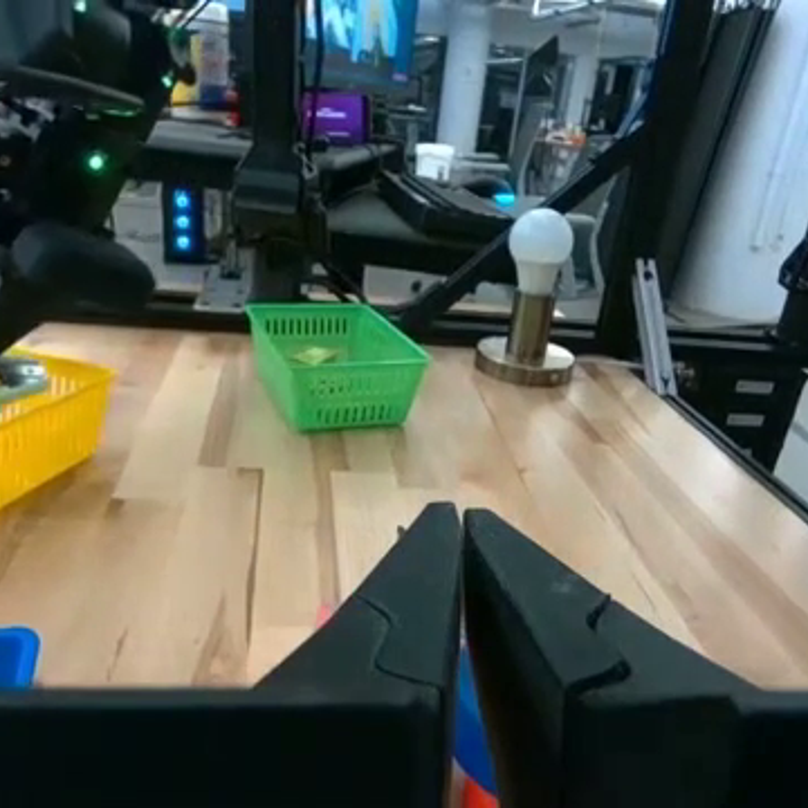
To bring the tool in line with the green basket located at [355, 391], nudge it left.
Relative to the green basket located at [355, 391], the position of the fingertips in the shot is lower.
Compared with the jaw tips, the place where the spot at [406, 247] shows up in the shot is higher.
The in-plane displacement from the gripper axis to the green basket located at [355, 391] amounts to 4.1cm to the left and 11.8cm down.
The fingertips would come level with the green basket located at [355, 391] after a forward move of 42.4cm.
